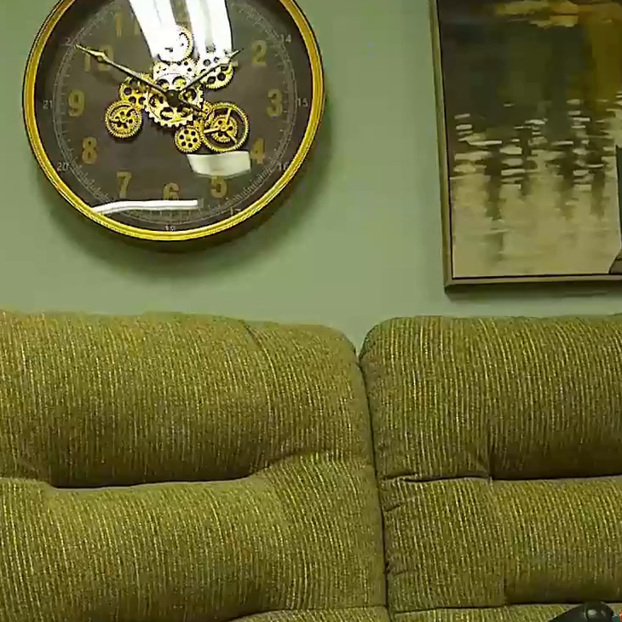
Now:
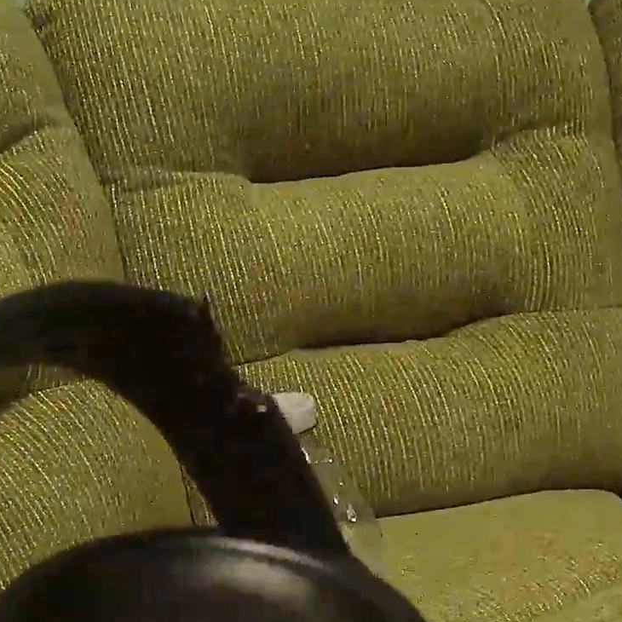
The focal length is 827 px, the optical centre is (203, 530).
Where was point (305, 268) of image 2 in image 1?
[87, 564]
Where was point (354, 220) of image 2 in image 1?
[134, 525]
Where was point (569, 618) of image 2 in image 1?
out of view
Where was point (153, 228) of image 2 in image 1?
out of view
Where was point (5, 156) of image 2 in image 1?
out of view
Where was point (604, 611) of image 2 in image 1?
out of view
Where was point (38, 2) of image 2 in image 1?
out of view
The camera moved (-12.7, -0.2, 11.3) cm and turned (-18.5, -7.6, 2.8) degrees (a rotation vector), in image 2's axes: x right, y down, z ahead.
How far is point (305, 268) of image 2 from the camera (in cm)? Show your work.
Same point in image 1: (87, 564)
Lens distortion: small
Without the rotation = (87, 564) rotated by (18.5, 7.6, -2.8) degrees = (191, 294)
Shift in x = 191 − 305 = -114 px
Pixels from centre = 191 − 203 = -12 px
Depth = (focal length × move right − pixels from centre × move ahead) / shift = (827 × (-12.7) − (-12) × 11.3) / (-114) = (-10502.9 − (-135.6)) / (-114) = -10367.3 / (-114) = 90.9 cm
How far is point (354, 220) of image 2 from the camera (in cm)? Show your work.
Same point in image 1: (134, 525)
Lens distortion: small
Without the rotation = (134, 525) rotated by (18.5, 7.6, -2.8) degrees = (237, 249)
Shift in x = 237 − 354 = -117 px
Pixels from centre = 237 − 203 = 34 px
Depth = (focal length × move right − pixels from centre × move ahead) / shift = (827 × (-12.7) − 34 × 11.3) / (-117) = (-10502.9 − 384.2) / (-117) = -10887.1 / (-117) = 93.1 cm
